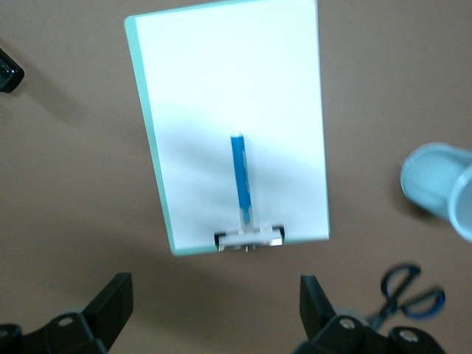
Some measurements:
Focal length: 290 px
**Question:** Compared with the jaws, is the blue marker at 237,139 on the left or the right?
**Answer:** right

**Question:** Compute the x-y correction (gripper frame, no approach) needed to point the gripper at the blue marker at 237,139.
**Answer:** 0.012 metres right, then 0.085 metres up

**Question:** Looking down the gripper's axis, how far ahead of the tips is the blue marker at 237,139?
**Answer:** 0.206 metres

